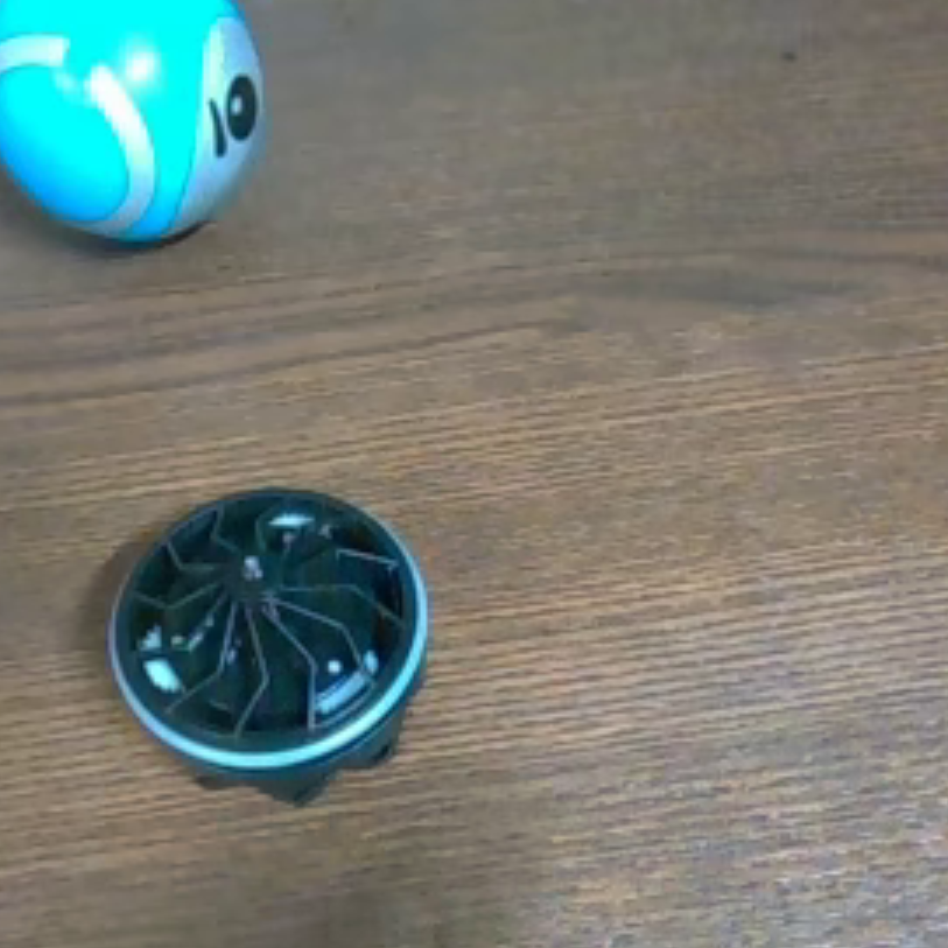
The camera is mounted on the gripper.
the blue ball range from camera - 21.9 cm
the black finned disc span across - 5.2 cm
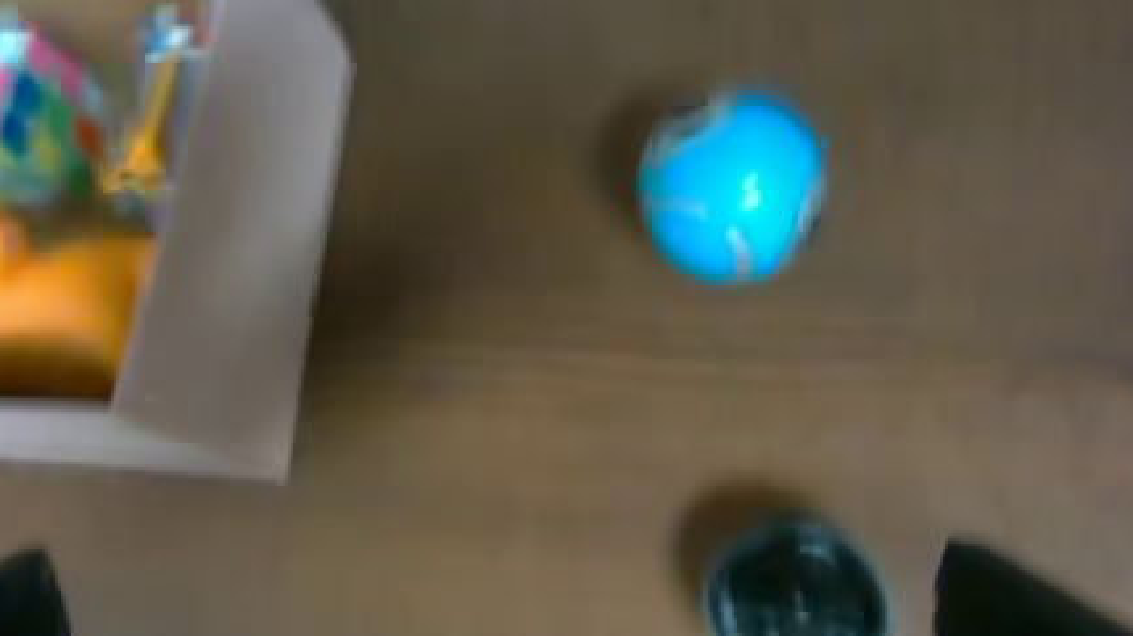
the blue ball range from camera - 25.7 cm
the blue ball span across - 5.5 cm
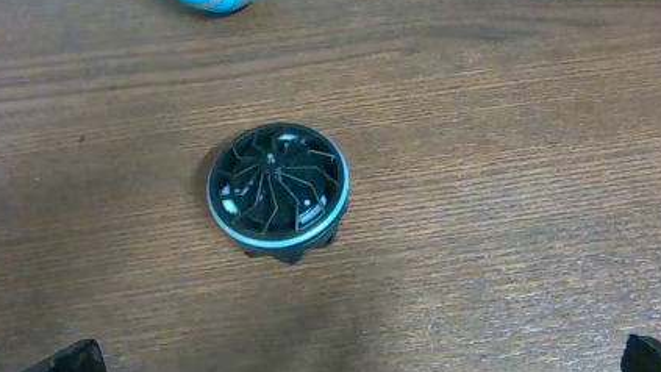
the black finned disc range from camera - 18.5 cm
